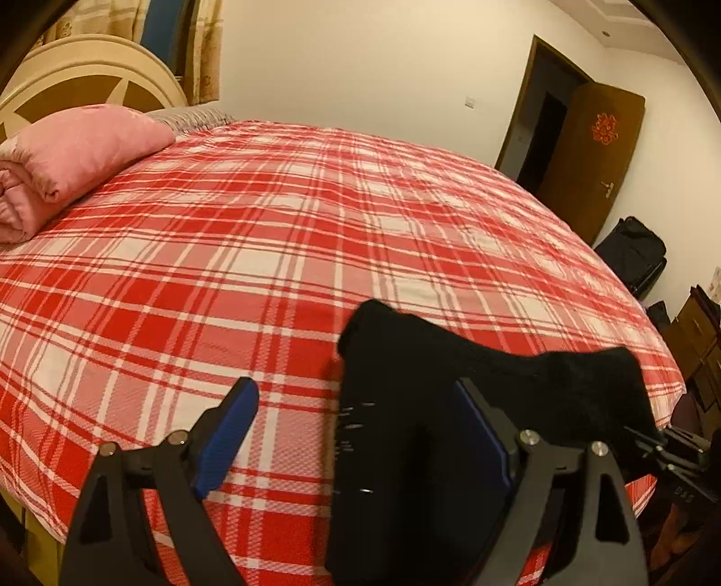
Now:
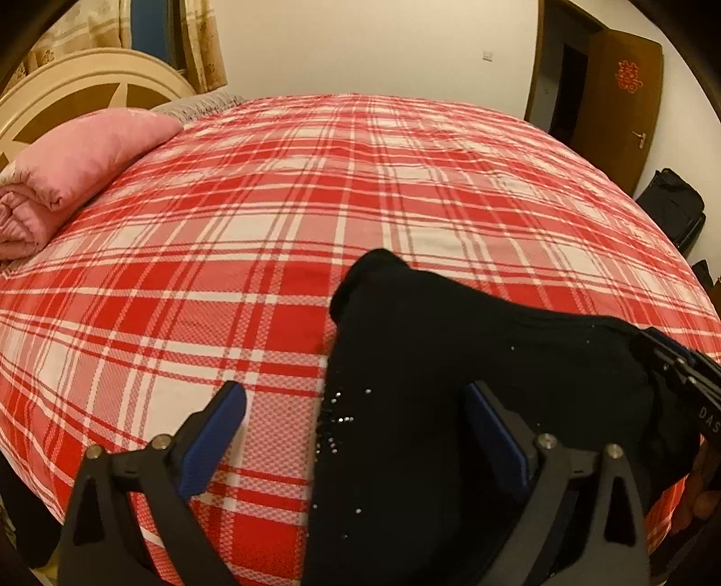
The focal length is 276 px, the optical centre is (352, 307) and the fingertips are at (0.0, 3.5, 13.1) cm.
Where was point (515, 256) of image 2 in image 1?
[480, 306]
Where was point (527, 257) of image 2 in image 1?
[490, 307]
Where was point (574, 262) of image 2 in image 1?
[530, 311]
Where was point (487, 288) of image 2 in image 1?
[457, 332]
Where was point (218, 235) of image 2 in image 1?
[228, 265]
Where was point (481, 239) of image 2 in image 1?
[452, 291]
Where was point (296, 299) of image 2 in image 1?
[308, 333]
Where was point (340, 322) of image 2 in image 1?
[346, 358]
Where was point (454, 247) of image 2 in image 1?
[431, 297]
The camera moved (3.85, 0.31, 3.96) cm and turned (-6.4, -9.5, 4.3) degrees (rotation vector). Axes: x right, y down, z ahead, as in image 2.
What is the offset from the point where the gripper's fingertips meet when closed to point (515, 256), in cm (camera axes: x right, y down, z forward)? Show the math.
Same point in image 1: (480, 306)
Lens distortion: too large to triangulate
Depth by eye: about 22.1 cm
Right of the camera: about 15.2 cm
Down from the camera: about -4.7 cm
From the fingertips = (right, down, depth) - fingertips = (15.2, -4.7, 22.1) - (0.0, 3.5, 13.1) = (15.2, -8.2, 9.0) cm
Would the fingertips close on that exact spot? no
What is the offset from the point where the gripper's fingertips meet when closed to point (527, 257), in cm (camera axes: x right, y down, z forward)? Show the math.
Same point in image 1: (490, 307)
Lens distortion: too large to triangulate
Depth by eye: about 22.0 cm
Right of the camera: about 16.6 cm
Down from the camera: about -4.7 cm
From the fingertips = (right, down, depth) - fingertips = (16.6, -4.7, 22.0) - (0.0, 3.5, 13.1) = (16.6, -8.2, 8.9) cm
Would the fingertips close on that exact spot? no
